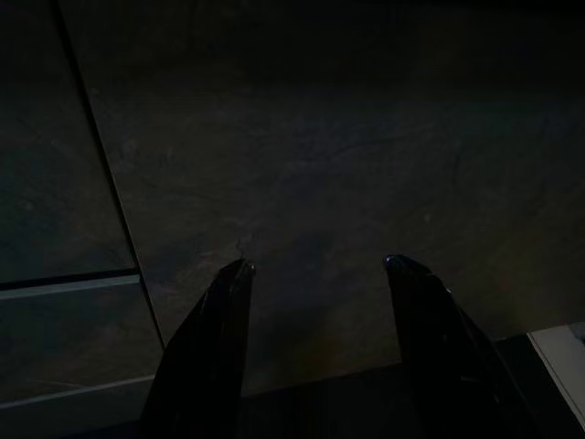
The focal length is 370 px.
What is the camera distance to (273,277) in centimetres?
24.1

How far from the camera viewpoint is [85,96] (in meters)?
0.135

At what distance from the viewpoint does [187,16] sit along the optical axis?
0.123 meters

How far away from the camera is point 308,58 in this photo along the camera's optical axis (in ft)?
0.468

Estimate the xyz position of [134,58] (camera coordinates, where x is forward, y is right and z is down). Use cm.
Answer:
(12.9, -5.6, -5.6)

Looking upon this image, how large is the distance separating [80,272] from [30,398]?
0.156 meters

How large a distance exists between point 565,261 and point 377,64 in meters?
0.295

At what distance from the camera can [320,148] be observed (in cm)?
17.2

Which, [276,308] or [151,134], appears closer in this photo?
[151,134]

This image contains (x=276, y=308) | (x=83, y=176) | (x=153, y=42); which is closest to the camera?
(x=153, y=42)

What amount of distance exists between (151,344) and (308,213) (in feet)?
0.505

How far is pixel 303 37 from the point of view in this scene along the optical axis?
0.137 metres

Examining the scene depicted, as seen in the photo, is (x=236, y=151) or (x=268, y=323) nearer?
(x=236, y=151)

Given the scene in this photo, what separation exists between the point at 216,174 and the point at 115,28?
2.71 inches

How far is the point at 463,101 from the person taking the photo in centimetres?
17.2

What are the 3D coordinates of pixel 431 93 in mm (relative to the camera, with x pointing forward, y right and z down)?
(165, 60, -56)

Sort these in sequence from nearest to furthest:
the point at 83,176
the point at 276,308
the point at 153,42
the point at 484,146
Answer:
the point at 153,42
the point at 83,176
the point at 484,146
the point at 276,308

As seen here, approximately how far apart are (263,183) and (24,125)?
0.096 metres

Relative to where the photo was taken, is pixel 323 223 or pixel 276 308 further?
pixel 276 308

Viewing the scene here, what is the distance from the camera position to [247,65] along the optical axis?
0.458 feet

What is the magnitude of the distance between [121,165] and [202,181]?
35mm

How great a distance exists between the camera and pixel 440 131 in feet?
0.591

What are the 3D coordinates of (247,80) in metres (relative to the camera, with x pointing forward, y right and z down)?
(0.144, -0.019, -0.053)
